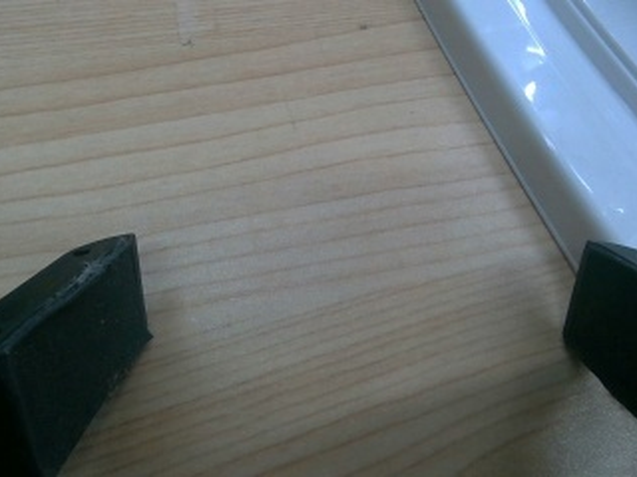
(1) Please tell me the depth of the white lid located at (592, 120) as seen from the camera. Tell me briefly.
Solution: Approximately 11.8 centimetres.
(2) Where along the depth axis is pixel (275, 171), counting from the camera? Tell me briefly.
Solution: Approximately 11.5 centimetres.
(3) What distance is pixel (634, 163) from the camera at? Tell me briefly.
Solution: 11.4 centimetres from the camera.
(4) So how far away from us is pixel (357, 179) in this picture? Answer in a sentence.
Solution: I'd estimate 11.5 centimetres.
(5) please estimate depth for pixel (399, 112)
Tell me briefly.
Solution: 12.4 centimetres.
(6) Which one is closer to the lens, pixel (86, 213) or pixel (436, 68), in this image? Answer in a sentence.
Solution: The closer one is pixel (86, 213).
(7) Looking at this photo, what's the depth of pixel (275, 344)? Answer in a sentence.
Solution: I'd estimate 9.7 centimetres.
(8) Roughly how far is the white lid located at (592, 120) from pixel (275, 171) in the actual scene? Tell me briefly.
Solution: Close to 8.8 centimetres.
